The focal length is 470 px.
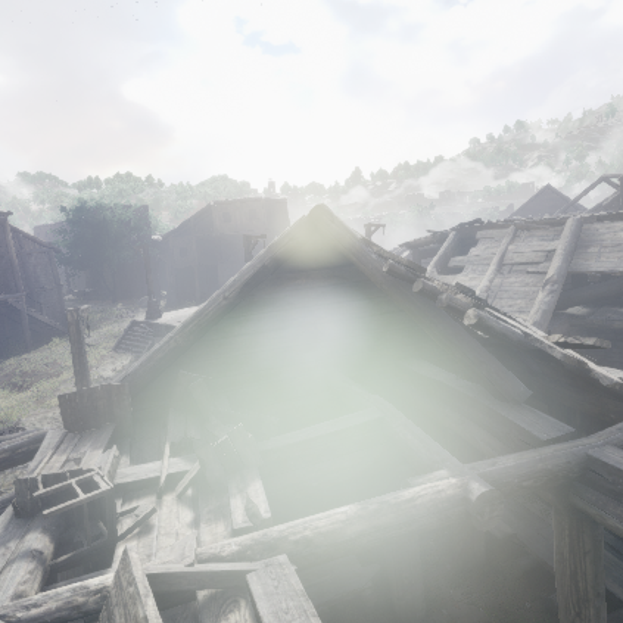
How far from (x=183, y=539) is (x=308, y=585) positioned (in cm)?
414

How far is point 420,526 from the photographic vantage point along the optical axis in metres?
4.86

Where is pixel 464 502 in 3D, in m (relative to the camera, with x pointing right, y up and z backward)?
(1.57, -1.94, -5.00)

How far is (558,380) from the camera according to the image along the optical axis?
29.8ft

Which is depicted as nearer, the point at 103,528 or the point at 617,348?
the point at 103,528

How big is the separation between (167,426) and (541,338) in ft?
18.1

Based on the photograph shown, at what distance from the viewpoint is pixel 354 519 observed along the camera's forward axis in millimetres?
4717

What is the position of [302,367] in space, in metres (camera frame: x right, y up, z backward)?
(-0.17, -1.05, -9.26)

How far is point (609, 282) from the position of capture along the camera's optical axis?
14.2m

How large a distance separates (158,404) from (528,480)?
6.00 meters

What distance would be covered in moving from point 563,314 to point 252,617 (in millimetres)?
14794

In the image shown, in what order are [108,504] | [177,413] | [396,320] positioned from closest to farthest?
1. [108,504]
2. [177,413]
3. [396,320]

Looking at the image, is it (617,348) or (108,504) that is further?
(617,348)

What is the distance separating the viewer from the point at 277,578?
13.3 feet

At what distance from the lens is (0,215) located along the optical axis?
30.3 metres

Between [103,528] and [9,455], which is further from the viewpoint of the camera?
[9,455]

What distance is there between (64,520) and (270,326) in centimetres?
456

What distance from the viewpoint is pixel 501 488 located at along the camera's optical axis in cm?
530

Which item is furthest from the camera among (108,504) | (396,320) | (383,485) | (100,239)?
(100,239)

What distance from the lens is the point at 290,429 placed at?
930 cm

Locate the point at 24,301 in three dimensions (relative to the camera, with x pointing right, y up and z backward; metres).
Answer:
(-19.35, 0.80, -31.88)

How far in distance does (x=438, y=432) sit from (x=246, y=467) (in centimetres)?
599

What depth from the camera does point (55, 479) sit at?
5.41 m
